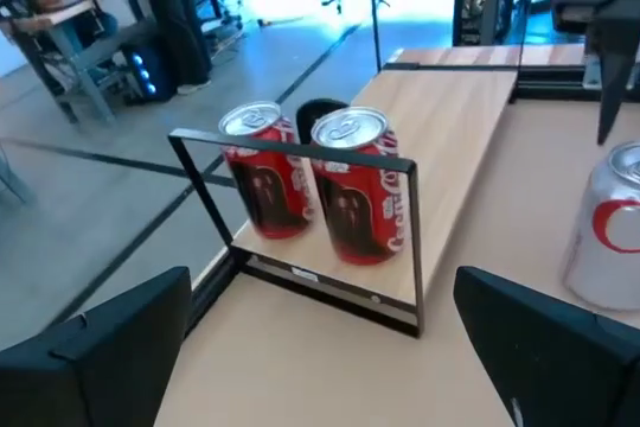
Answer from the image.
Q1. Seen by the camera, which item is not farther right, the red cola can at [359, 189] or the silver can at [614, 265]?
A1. the red cola can

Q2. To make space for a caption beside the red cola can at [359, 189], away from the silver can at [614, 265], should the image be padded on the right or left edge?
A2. left

